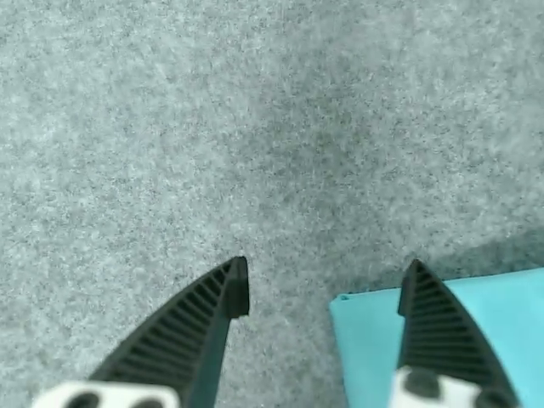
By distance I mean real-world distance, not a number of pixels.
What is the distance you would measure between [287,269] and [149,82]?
0.14m

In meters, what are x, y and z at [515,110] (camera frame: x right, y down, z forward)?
(0.146, -0.057, 0.231)

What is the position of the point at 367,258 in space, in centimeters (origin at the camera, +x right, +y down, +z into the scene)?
(5.7, 3.1, 22.6)

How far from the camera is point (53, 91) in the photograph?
0.23 m

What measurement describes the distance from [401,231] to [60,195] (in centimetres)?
20.2

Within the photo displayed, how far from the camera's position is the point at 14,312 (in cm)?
22.4

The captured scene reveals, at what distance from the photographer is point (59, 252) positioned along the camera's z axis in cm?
22.6

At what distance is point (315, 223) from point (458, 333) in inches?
5.51

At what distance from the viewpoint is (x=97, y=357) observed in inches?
8.78

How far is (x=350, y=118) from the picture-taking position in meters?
0.23

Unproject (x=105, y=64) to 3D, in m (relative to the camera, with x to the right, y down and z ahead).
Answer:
(-0.099, -0.085, 0.231)

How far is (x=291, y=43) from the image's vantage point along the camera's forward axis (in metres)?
0.23

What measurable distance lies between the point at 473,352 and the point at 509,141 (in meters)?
0.19

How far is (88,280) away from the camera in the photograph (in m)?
0.23

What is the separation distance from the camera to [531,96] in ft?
0.76

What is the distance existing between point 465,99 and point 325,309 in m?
0.15

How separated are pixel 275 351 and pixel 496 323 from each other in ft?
0.40

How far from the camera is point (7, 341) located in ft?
0.73
